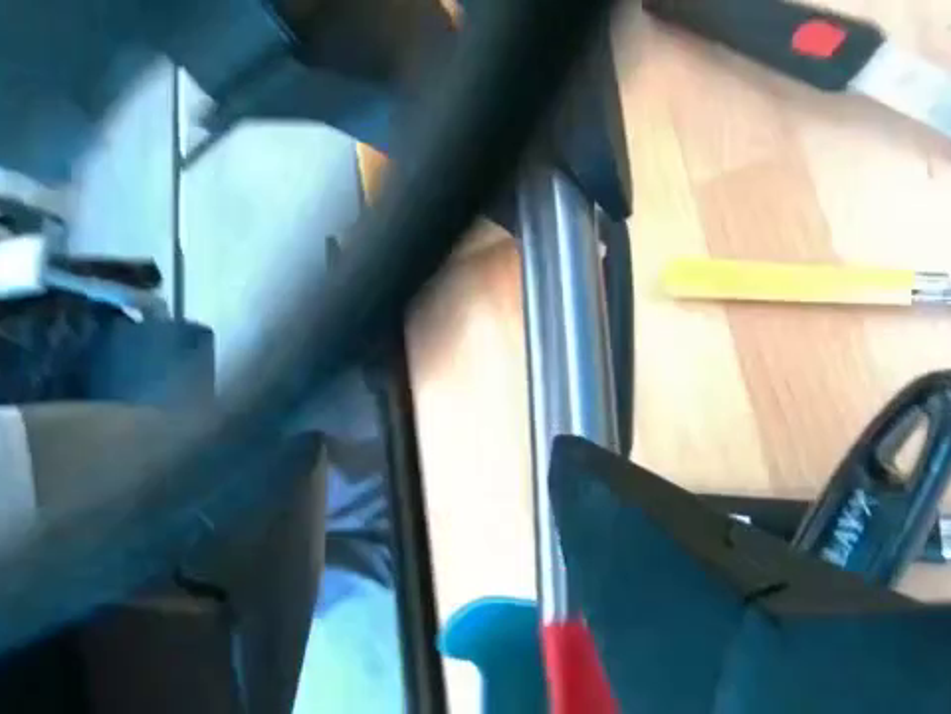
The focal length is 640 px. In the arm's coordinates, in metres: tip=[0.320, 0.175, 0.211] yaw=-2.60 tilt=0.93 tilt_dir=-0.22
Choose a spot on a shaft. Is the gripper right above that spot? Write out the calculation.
Shaft: at (557, 338)
Going straight down, the gripper lands at: (785, 487)
Offset right in the image ≈ 0.011 m, after correcting for the viewing angle (in raw pixels, the point is left of the landing spot)
Offset up in the image ≈ 0.024 m
Image right, in the arm's axes = (cos(yaw), sin(yaw)) = (cos(-2.60), sin(-2.60)) = (-0.857, -0.516)
Image up, in the arm's axes = (-sin(yaw), cos(yaw)) = (0.516, -0.857)
Move = offset right × image right + offset up × image up = 0.011 × (-0.857, -0.516) + 0.024 × (0.516, -0.857) = (0.003, -0.026) m
New position = tip + move = (0.320, 0.175) + (0.003, -0.026) = (0.323, 0.149) m
Distance to move = √(0.003² + (-0.026)²) = 0.026 m
Lined up (within 0.02 m)? 0.026 ≥ 0.02, so no
